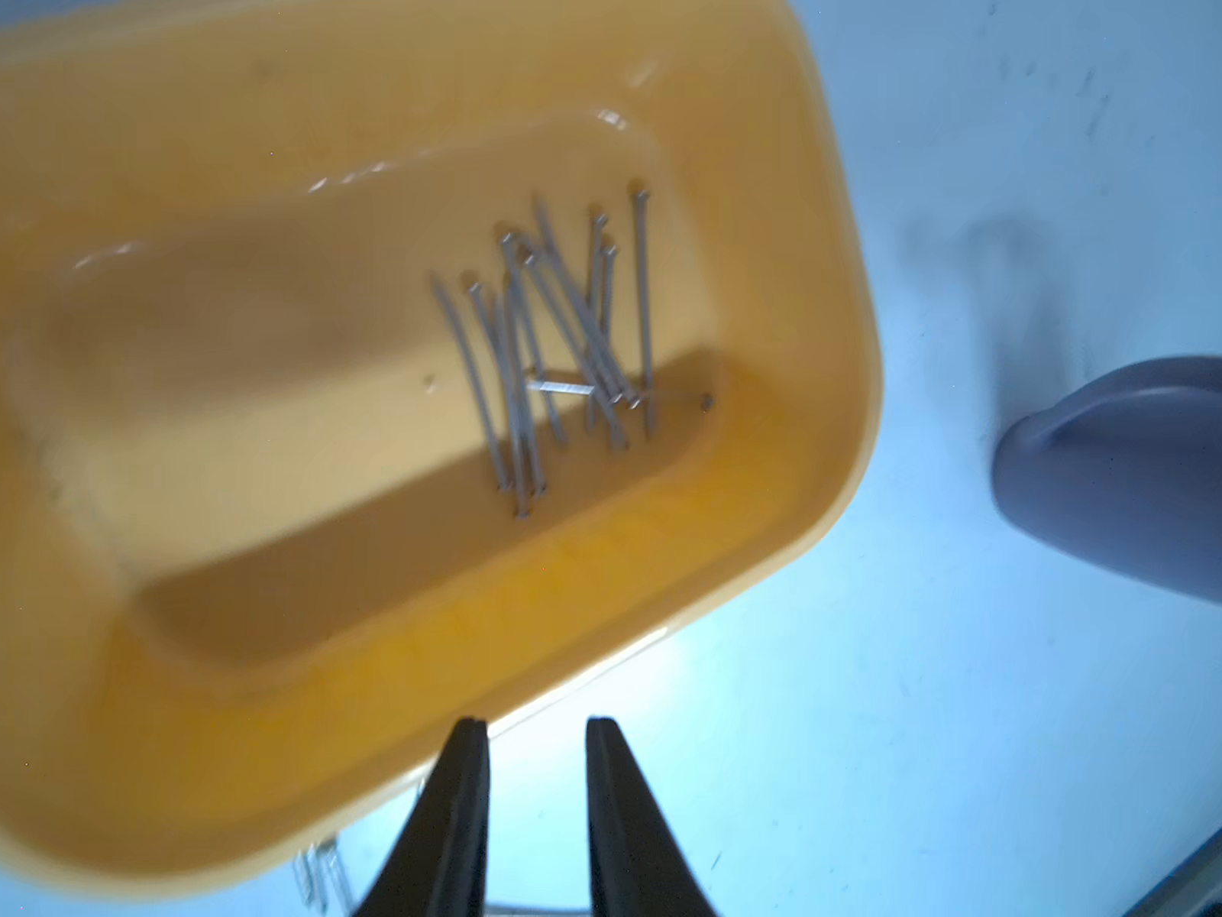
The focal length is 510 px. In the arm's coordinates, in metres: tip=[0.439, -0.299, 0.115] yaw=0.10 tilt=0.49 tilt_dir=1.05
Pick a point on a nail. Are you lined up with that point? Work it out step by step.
Nail: at (447, 307)
Spot straight below the gripper: (469, 582)
Gap right in the image ≈ -0.006 m
Gap up in the image ≈ 0.090 m
Image right, in the arm's axes = (cos(yaw), sin(yaw)) = (cos(0.10), sin(0.10)) = (0.995, 0.100)
Image up, in the arm's axes = (-sin(yaw), cos(yaw)) = (-0.100, 0.995)
Move = gap right · image right + gap up · image up = -0.006 · (0.995, 0.100) + 0.090 · (-0.100, 0.995) = (-0.015, 0.089) m
Goal = tip + move = (0.439, -0.299) + (-0.015, 0.089) = (0.424, -0.210) m
Length of the move = √((-0.015)² + 0.089²) = 0.090 m
Lined up (within 0.02 m)? 0.090 ≥ 0.02, so no
